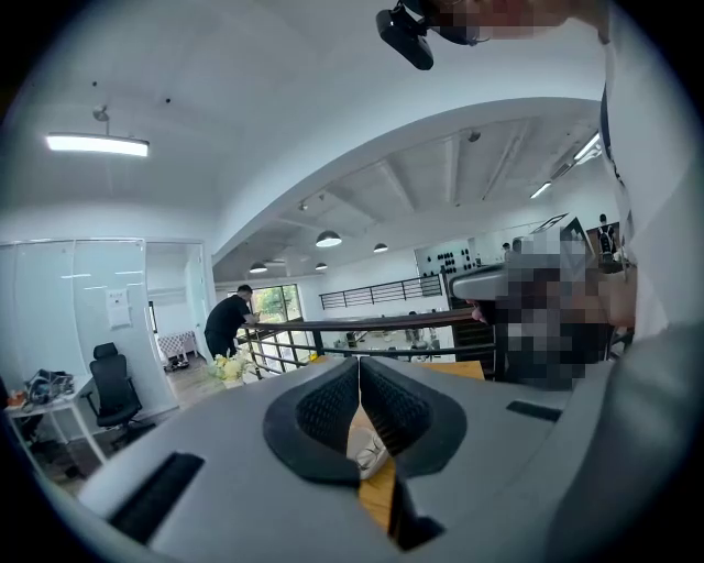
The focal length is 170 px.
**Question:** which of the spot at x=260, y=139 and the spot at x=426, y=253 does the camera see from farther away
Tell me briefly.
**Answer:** Looks like the spot at x=426, y=253.

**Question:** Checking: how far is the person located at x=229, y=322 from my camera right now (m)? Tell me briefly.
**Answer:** 1.68m from the camera.

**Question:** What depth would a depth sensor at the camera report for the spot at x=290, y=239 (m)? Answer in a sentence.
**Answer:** I'd estimate 6.70m.

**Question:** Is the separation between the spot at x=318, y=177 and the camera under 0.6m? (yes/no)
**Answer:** No

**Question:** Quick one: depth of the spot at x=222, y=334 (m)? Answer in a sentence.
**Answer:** It's about 1.58m away.

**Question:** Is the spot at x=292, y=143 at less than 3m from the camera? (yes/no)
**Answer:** Yes

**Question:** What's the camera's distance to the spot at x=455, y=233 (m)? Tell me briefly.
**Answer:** Depth: 6.44m.

